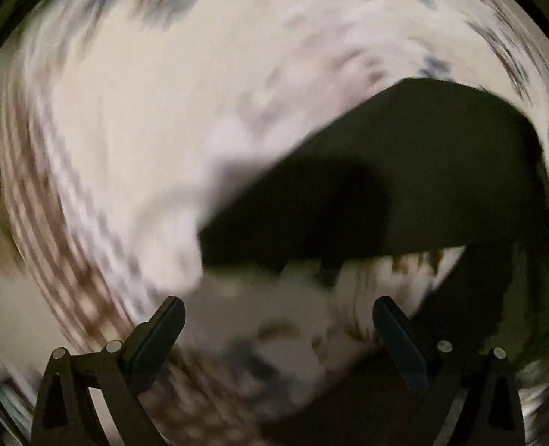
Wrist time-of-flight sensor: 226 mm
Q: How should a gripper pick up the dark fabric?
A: Pinch a fold and lift gently
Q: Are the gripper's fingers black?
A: Yes, the gripper's fingers are black.
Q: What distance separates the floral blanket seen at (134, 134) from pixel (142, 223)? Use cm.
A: They're about 6.4 cm apart.
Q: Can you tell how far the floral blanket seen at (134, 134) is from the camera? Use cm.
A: Depth: 12.9 cm.
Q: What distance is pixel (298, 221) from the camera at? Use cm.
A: That's 13.6 cm.
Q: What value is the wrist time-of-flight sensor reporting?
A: 226 mm
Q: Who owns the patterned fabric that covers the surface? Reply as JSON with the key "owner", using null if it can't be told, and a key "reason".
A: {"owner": null, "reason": "A photo can't show who owns the fabric."}
